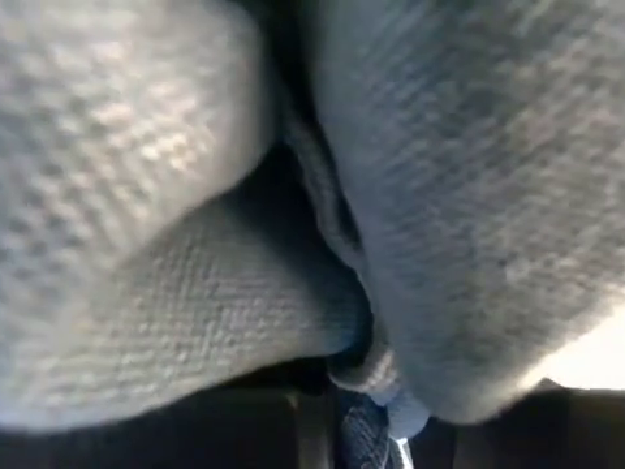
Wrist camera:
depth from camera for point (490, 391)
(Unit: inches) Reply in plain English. The camera sees point (490, 391) at a depth of 2 in.
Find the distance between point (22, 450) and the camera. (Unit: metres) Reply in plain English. Seen from the camera, point (22, 450) lies at a depth of 0.04 m.
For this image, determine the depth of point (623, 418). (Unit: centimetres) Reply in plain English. In camera coordinates, point (623, 418) has a depth of 3 cm.
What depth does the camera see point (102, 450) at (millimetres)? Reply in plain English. The range from the camera to point (102, 450) is 37 mm.
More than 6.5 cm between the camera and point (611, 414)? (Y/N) N.
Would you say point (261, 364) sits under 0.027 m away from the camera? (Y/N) N.
